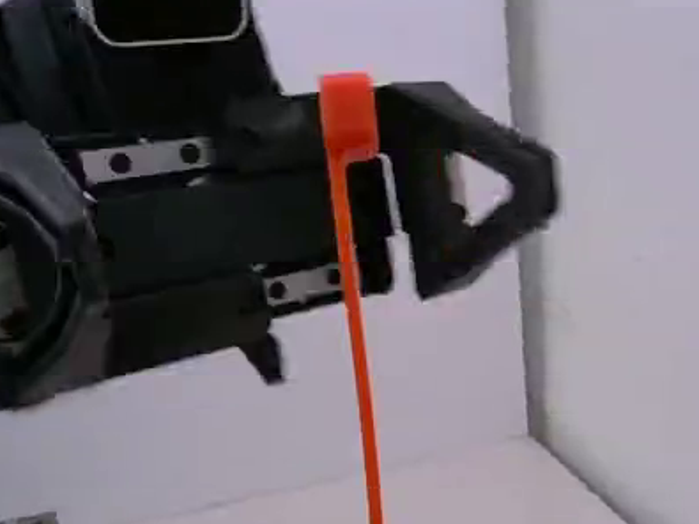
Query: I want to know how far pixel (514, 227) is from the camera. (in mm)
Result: About 170 millimetres
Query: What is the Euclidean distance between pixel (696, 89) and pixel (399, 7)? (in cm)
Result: About 34.6 centimetres
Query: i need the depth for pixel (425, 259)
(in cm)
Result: About 21.5 centimetres
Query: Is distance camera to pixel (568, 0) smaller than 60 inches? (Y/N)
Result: Y
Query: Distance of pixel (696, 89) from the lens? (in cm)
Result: About 57.6 centimetres
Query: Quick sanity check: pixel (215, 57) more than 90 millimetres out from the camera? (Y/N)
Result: Y
